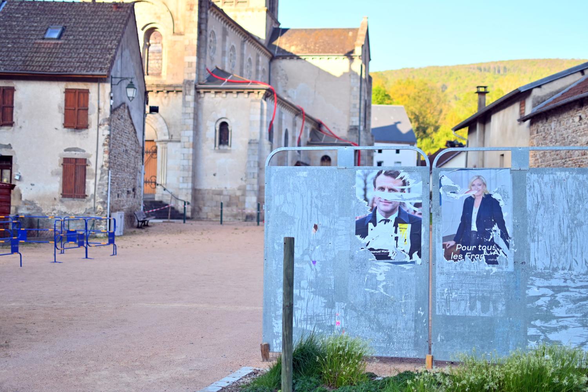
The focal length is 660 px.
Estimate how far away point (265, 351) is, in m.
6.461
